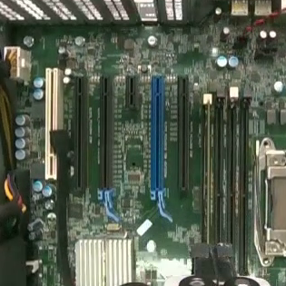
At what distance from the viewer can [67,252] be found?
30.0cm

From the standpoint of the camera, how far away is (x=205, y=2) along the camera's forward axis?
27.6 cm

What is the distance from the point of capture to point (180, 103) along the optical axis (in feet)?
0.920

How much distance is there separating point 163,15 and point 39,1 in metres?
0.087

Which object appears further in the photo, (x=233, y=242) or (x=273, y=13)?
(x=233, y=242)

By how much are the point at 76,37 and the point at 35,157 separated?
10.4 centimetres

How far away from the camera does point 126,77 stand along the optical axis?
0.285 m

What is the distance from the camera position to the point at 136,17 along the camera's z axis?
27.5cm

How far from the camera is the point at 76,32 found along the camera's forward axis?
298mm

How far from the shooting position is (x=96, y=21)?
0.288m

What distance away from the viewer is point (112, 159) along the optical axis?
0.962ft

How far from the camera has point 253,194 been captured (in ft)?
0.927

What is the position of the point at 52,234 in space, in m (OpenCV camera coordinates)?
(-0.073, 0.075, 0.304)

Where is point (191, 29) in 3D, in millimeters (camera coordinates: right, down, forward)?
(40, -93, 287)

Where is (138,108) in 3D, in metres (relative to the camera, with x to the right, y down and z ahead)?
(-0.003, -0.028, 0.291)

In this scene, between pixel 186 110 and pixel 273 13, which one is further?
pixel 186 110

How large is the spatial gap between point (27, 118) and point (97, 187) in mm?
79

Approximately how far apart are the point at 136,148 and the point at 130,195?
0.127 feet

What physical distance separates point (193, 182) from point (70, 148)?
10.4 centimetres

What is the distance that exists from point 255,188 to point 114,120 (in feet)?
0.417

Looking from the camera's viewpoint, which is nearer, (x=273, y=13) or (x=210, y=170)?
(x=273, y=13)
